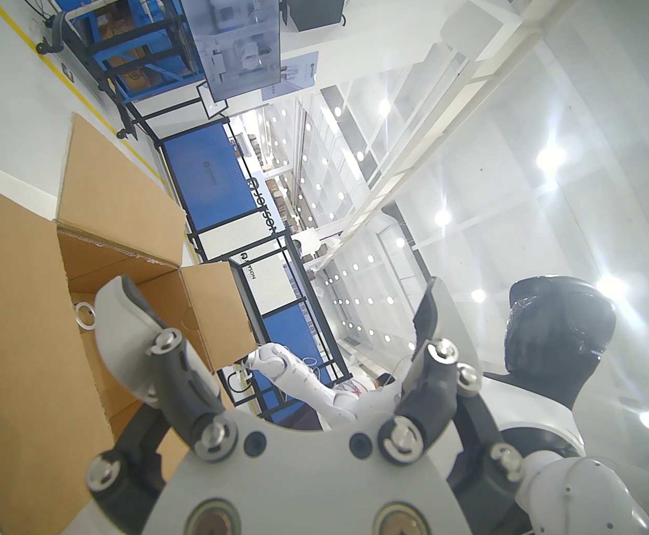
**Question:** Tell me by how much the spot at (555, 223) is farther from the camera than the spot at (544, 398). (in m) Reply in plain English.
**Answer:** Something like 3.54 m.

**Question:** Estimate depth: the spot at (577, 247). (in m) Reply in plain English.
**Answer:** The camera is 3.93 m from the spot at (577, 247).

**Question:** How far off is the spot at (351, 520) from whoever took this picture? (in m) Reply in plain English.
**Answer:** The camera is 0.05 m from the spot at (351, 520).

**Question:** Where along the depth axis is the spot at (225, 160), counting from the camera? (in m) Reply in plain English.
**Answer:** I'd say 3.38 m.

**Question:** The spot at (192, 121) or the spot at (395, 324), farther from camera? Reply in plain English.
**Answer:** The spot at (395, 324) is deeper.

